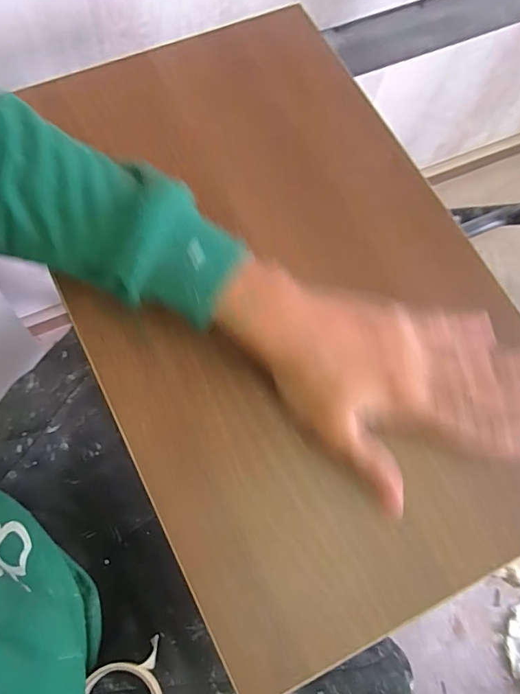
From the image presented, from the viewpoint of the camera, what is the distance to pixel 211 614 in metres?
0.269

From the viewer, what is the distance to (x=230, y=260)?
29.9cm

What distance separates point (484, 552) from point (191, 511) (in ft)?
0.622

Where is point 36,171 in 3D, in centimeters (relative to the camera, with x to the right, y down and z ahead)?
(-12.9, -9.6, 27.5)

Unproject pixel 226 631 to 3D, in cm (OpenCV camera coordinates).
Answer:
(-2.2, 17.4, 26.4)

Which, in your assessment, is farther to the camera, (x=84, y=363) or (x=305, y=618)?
(x=84, y=363)

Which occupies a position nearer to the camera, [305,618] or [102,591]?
[305,618]

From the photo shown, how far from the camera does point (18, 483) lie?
1.672 ft

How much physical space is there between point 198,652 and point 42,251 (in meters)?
0.415

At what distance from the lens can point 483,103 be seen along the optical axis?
104.0 centimetres

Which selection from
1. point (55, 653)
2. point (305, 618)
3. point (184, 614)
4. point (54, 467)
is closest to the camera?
point (305, 618)

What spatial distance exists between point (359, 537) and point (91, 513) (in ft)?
1.166

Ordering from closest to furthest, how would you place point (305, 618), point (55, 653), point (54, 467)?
point (305, 618) < point (55, 653) < point (54, 467)

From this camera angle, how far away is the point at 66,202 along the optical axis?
280 mm

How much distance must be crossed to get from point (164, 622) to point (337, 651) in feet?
0.888

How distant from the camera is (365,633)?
27.4cm

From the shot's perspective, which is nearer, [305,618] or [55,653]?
[305,618]

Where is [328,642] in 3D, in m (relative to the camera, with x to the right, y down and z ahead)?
(0.040, 0.181, 0.268)

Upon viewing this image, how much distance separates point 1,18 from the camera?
50.2 cm

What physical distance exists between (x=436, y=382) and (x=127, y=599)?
41.3 cm

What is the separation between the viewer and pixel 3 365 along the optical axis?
2.532 feet

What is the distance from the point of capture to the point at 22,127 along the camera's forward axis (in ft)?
0.909

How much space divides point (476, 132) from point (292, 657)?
3.735ft
